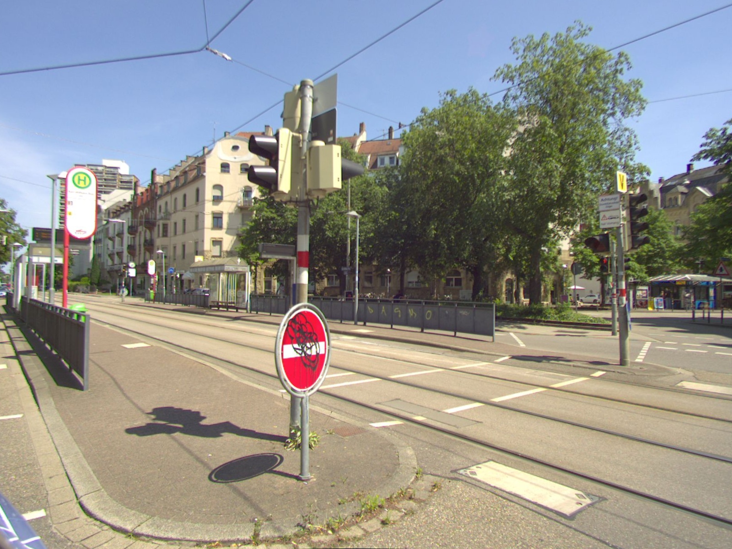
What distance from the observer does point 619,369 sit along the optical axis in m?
9.66

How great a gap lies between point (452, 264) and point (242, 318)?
1200 cm

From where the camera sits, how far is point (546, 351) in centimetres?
1323

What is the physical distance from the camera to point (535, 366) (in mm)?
9796

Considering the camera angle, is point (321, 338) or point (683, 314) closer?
point (321, 338)

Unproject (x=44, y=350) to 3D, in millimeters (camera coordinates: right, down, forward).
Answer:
(-6955, 1603, 9706)

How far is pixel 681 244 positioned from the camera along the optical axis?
51430mm

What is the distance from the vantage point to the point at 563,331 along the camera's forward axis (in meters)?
19.2

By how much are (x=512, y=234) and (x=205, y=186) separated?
44.6 m

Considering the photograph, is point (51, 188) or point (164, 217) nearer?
point (51, 188)

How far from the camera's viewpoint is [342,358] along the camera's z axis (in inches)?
446

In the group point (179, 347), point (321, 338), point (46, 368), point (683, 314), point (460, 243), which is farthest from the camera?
point (683, 314)

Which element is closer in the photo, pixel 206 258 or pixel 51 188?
pixel 51 188

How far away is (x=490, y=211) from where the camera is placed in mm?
18714

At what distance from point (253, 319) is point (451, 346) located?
1329cm

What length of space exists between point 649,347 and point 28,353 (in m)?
17.7

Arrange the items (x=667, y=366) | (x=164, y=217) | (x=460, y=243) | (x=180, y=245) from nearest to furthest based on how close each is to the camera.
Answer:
(x=667, y=366) → (x=460, y=243) → (x=180, y=245) → (x=164, y=217)

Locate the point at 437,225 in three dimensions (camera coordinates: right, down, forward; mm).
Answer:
(3998, -2679, 25919)

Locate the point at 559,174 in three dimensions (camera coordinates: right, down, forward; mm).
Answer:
(6832, -3420, 16321)

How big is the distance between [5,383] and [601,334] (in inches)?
731

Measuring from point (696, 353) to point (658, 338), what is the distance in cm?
574

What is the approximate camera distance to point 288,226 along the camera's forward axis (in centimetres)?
3648

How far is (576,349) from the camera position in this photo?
1425cm
